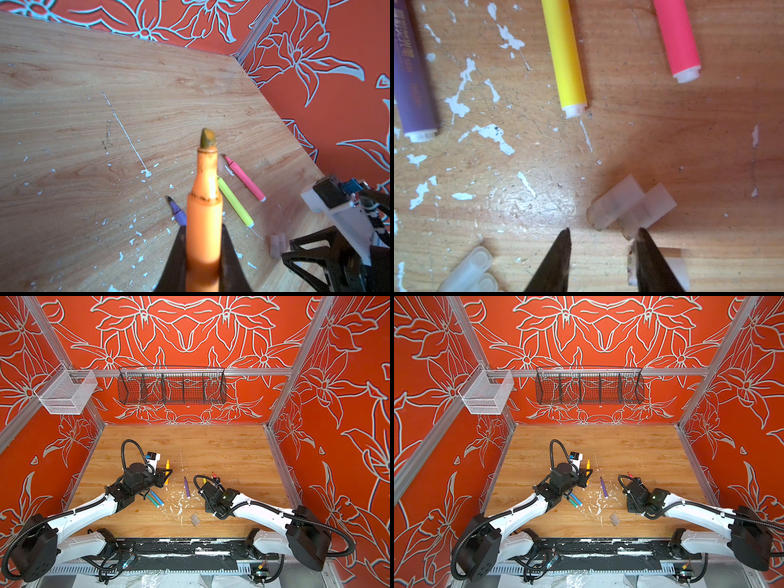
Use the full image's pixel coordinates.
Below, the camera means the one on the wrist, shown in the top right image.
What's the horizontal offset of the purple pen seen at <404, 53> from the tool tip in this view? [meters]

Should be 0.119 meters to the left.

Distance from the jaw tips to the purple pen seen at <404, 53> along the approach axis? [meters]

That'd be 0.063 meters.

